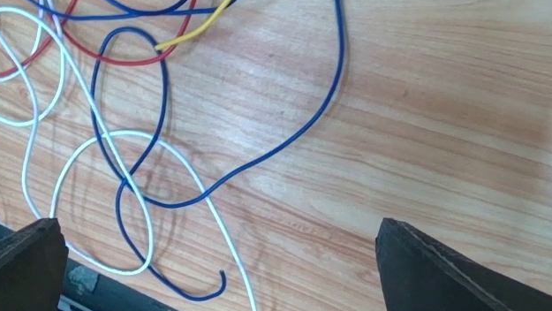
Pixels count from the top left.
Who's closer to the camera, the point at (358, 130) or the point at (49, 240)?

The point at (49, 240).

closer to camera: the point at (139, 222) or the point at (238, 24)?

The point at (238, 24).

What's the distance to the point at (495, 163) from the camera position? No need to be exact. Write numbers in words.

Twenty centimetres.

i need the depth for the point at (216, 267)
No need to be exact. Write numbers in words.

Twenty-five centimetres.

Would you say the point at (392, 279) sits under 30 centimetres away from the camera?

Yes.

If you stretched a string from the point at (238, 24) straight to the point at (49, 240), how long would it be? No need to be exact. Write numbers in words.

Twelve centimetres.

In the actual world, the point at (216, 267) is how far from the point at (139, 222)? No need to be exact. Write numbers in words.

Four centimetres.

